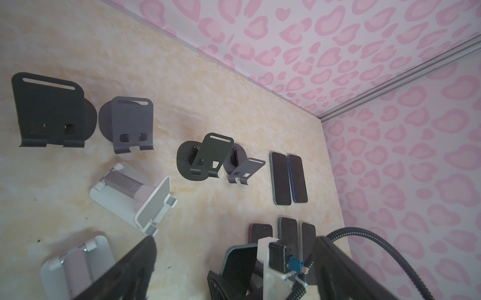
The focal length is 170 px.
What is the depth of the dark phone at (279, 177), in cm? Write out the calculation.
Physical size: about 14.5 cm
Opposite edges: (278, 153), (282, 204)
Apparent size = sqrt((282 - 278)^2 + (204 - 153)^2) = 51 px
Distance = focal length * physical size / apparent size = 170 * 14.5 / 51 = 48.3 cm
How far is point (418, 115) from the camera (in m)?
0.589
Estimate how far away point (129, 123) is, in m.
0.270
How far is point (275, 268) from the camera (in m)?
0.224
